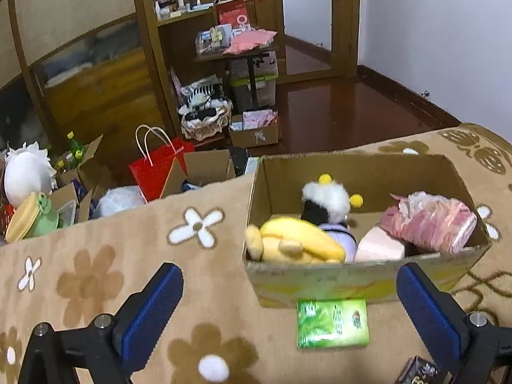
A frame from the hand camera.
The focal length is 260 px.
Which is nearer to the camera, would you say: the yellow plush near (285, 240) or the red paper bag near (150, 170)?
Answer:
the yellow plush
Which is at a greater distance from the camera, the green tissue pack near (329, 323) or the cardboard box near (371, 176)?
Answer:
the cardboard box
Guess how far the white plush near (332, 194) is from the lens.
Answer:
11.4 inches
